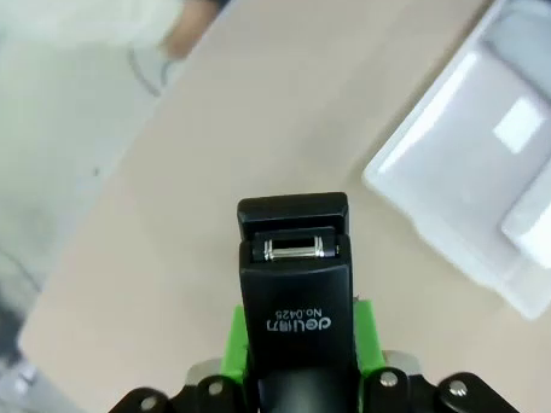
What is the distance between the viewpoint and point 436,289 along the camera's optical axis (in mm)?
430

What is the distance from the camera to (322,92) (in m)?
0.43

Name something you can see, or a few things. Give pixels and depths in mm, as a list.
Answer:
- black stapler (296,306): 106 mm

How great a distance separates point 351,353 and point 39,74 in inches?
65.35

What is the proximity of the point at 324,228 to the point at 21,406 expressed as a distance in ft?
6.46

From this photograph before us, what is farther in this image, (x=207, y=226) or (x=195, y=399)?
(x=207, y=226)

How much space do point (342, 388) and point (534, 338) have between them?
425 millimetres

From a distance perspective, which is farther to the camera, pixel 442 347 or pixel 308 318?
pixel 442 347

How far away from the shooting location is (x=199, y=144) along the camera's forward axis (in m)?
0.45

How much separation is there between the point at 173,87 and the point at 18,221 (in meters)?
1.38

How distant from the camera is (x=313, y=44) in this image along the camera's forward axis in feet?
1.38

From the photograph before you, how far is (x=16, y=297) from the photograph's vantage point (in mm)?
1538

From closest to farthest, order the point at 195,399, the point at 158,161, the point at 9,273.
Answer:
1. the point at 195,399
2. the point at 158,161
3. the point at 9,273

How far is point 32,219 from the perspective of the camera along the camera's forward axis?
1482 millimetres

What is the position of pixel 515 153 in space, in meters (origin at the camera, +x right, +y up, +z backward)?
(0.246, 0.053, -0.403)

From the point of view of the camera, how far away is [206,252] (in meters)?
0.46

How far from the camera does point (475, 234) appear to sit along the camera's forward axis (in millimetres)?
418

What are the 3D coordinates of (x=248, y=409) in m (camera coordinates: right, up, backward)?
(-0.007, -0.054, -0.108)
